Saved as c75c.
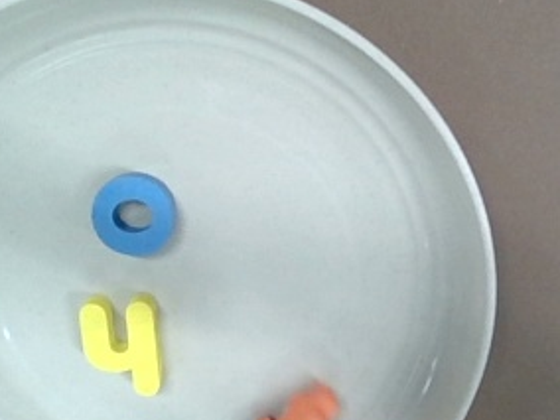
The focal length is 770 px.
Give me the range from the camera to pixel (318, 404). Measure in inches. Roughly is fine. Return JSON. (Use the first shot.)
{"estimate_in": 10}

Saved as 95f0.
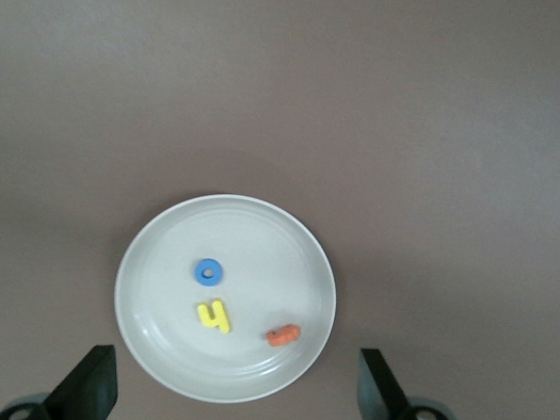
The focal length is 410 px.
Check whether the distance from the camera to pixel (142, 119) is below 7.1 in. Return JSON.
{"estimate": false}

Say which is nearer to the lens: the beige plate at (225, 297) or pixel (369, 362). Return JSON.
{"estimate": "pixel (369, 362)"}

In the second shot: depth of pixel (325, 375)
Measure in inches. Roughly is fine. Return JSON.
{"estimate_in": 16}

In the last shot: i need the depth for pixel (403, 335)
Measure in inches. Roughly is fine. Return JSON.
{"estimate_in": 16}

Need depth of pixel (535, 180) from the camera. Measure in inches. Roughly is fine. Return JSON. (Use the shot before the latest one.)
{"estimate_in": 10}

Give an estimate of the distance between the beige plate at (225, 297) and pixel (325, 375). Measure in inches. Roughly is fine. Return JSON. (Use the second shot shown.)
{"estimate_in": 5}

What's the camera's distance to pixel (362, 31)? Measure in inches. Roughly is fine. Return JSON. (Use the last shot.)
{"estimate_in": 14}

